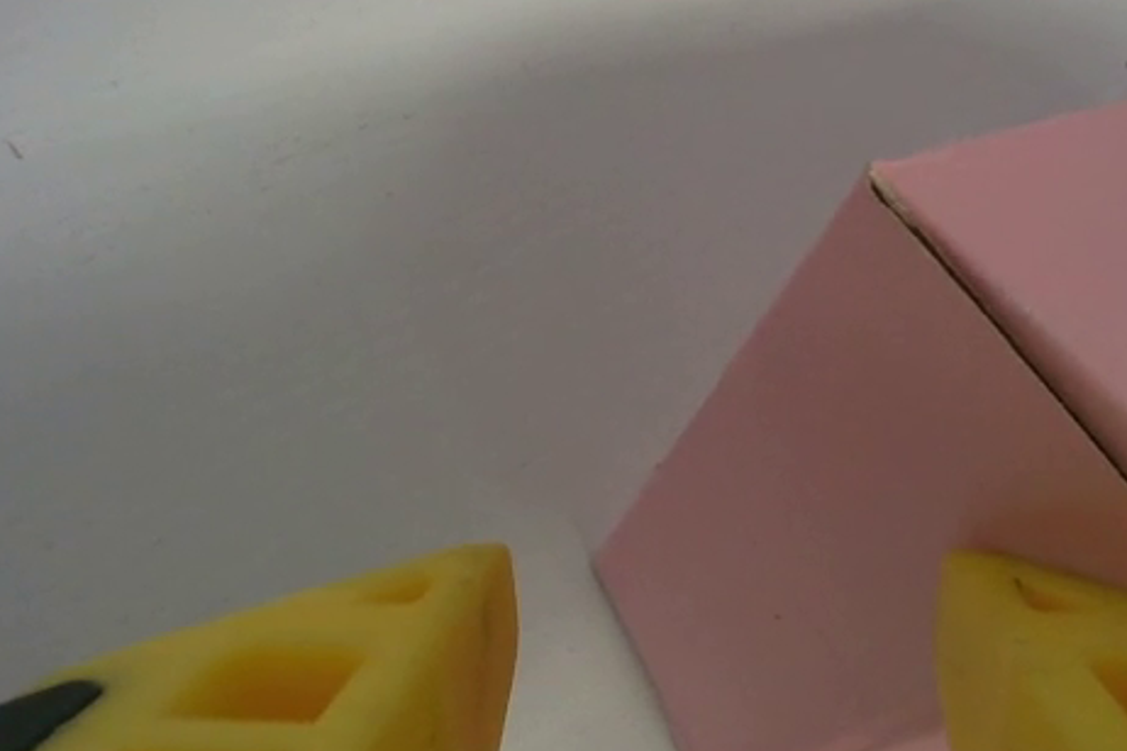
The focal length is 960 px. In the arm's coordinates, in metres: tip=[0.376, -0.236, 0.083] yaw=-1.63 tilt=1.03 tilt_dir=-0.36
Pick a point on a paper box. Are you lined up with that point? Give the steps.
Paper box: at (913, 484)
Going straight down, the gripper lands at: (531, 651)
Offset right in the image ≈ 0.012 m
Offset up in the image ≈ 0.010 m
Image right, in the arm's axes = (cos(yaw), sin(yaw)) = (cos(-1.63), sin(-1.63)) = (-0.059, -0.998)
Image up, in the arm's axes = (-sin(yaw), cos(yaw)) = (0.998, -0.059)
Move = offset right * image right + offset up * image up = 0.012 * (-0.059, -0.998) + 0.010 * (0.998, -0.059) = (0.009, -0.013) m
Goal = tip + move = (0.376, -0.236) + (0.009, -0.013) = (0.385, -0.249) m
Distance to move = sqrt(0.009^2 + (-0.013)^2) = 0.016 m
Lined up (within 0.02 m)? 0.016 < 0.02, so yes
